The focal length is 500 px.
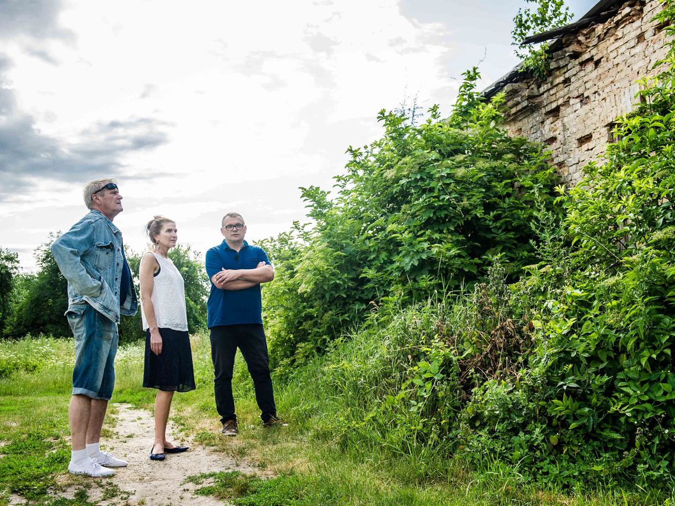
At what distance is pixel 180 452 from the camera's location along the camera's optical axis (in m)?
4.89

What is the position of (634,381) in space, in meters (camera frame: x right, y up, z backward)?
(2.17, -0.94, -3.58)

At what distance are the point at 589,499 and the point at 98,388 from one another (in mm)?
3712

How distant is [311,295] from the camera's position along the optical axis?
8.00 m

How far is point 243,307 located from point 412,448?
8.09 ft

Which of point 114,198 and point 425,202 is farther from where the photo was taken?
point 425,202

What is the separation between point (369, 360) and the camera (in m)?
5.41

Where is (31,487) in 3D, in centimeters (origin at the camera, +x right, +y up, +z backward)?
(-222, -170, -368)

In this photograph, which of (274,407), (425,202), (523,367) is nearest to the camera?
(523,367)

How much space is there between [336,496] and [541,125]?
23.9ft

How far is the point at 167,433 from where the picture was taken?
19.4 feet

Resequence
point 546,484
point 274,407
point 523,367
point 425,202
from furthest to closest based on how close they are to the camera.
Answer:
1. point 425,202
2. point 274,407
3. point 523,367
4. point 546,484

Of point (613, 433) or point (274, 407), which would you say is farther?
point (274, 407)

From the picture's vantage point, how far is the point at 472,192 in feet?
23.9

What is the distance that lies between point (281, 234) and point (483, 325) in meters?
6.04

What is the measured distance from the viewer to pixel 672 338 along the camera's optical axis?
368cm

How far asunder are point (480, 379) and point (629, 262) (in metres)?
1.56

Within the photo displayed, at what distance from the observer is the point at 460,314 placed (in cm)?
512

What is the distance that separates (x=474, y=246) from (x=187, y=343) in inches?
178

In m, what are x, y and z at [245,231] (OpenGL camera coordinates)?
(-1.08, 0.25, -5.86)

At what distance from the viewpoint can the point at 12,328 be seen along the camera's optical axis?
122 feet

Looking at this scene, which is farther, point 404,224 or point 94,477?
point 404,224

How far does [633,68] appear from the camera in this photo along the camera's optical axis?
6772 millimetres
